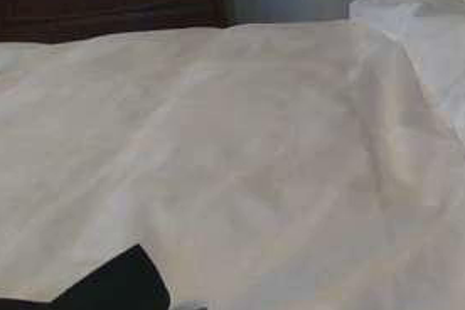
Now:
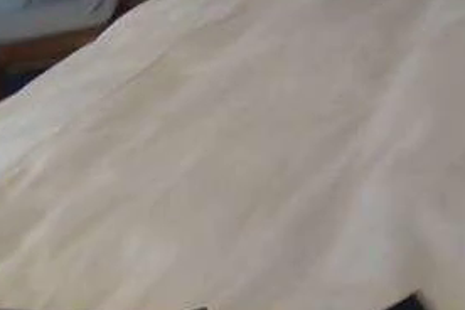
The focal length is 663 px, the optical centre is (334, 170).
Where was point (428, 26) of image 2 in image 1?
[183, 83]
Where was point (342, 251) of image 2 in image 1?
[88, 240]
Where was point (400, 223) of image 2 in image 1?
[138, 218]
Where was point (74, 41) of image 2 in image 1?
out of view
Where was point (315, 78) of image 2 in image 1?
[78, 121]
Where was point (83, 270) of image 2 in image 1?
out of view
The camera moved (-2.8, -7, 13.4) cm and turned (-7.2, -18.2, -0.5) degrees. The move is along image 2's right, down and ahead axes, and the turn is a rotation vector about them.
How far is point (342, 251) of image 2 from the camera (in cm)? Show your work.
Same point in image 1: (88, 240)
Lens distortion: small
With the camera's turn undone = (88, 240) rotated by (7.2, 18.2, 0.5) degrees = (310, 153)
Shift in y = 153 - 251 = -98 px
Pixels from centre = 153 - 170 = -17 px
Depth = (focal length × move down - pixels from centre × move ahead) / shift = (663 × (-7) - (-17) × 13.4) / (-98) = (-4641 - (-227.8)) / (-98) = -4413.2 / (-98) = 45.0 cm
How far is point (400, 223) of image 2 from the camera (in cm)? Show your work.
Same point in image 1: (138, 218)
Lens distortion: small
With the camera's turn undone = (138, 218) rotated by (7.2, 18.2, 0.5) degrees = (354, 133)
Shift in y = 133 - 223 = -90 px
Pixels from centre = 133 - 170 = -37 px
Depth = (focal length × move down - pixels from centre × move ahead) / shift = (663 × (-7) - (-37) × 13.4) / (-90) = (-4641 - (-495.8)) / (-90) = -4145.2 / (-90) = 46.1 cm
